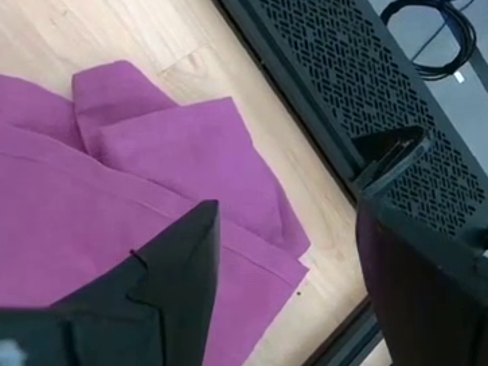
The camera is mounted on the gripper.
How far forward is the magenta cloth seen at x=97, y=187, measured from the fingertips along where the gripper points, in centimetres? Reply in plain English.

The forward offset of the magenta cloth seen at x=97, y=187 from the gripper's fingertips along the gripper's pointing direction is 11.8 cm.

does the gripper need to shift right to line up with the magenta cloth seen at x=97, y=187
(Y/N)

N.

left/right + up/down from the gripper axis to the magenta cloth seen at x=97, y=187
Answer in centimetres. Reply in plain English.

To line the gripper up with the magenta cloth seen at x=97, y=187 in its own frame, it should move 9.2 cm to the left and 5.0 cm down.

